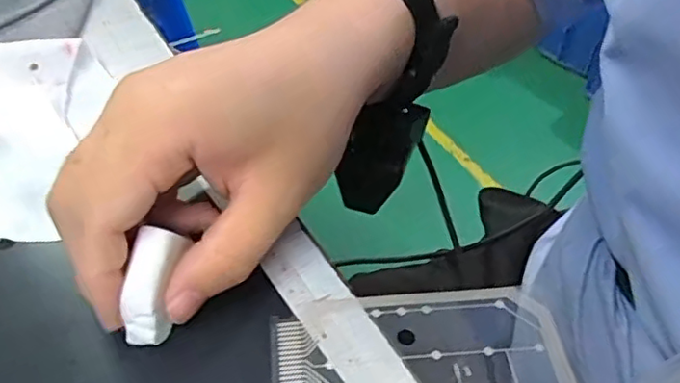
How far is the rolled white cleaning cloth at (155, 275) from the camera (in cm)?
21.3
